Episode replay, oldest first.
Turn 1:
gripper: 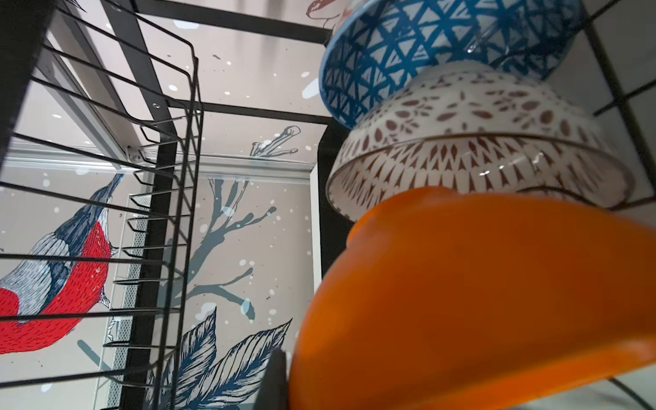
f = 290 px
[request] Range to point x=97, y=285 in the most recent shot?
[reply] 541 millimeters
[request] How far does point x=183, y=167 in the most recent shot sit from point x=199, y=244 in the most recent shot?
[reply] 492 millimeters
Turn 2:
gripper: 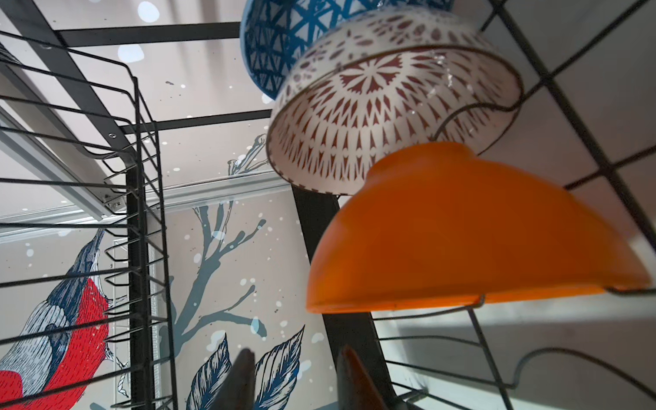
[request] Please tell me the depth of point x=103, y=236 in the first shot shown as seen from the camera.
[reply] 565 millimeters
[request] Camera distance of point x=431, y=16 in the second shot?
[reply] 107 millimeters
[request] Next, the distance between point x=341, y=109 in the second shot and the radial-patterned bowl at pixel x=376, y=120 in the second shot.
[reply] 24 millimeters
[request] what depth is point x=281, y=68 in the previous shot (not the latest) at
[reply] 429 millimeters
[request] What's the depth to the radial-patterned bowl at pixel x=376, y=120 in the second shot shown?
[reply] 186 millimeters
